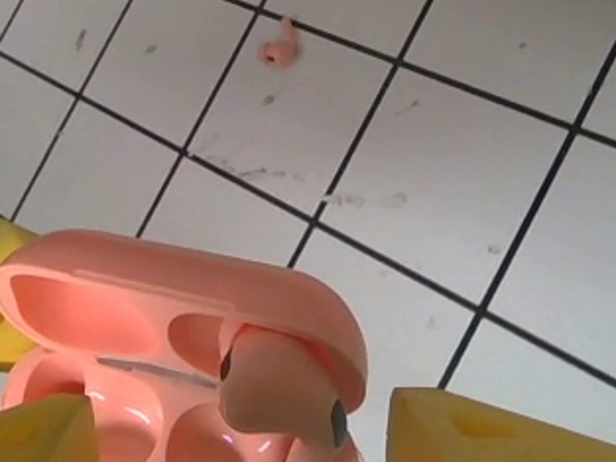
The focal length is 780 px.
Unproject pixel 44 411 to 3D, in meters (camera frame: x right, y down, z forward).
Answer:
(-0.028, 0.019, 0.083)

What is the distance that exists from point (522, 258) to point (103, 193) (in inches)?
10.15

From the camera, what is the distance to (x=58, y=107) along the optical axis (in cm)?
52.1

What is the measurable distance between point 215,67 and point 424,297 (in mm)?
192

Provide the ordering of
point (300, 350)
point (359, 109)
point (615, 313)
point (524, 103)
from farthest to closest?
point (359, 109) → point (524, 103) → point (615, 313) → point (300, 350)

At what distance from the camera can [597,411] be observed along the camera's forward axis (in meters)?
0.366

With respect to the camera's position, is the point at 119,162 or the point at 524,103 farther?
the point at 119,162

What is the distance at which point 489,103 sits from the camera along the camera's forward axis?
409 millimetres

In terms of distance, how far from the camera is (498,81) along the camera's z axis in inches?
16.08

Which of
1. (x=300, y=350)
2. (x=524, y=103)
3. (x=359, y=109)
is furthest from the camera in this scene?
(x=359, y=109)

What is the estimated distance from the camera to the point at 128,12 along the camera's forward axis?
1.682 ft

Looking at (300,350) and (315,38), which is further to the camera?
(315,38)

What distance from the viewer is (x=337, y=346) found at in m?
0.119

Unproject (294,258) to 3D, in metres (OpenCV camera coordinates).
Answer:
(-0.008, 0.015, 0.434)

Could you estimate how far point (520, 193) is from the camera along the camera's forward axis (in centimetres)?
39.5

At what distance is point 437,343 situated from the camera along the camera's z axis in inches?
15.63

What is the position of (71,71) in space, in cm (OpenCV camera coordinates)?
(-16.5, -11.1, 52.2)

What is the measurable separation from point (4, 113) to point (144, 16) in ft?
0.425

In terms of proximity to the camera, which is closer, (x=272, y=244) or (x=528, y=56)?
(x=528, y=56)

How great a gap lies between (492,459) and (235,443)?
61 millimetres

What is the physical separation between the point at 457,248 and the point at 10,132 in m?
0.324

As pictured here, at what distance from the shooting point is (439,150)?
414mm

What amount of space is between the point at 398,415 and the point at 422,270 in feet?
1.050
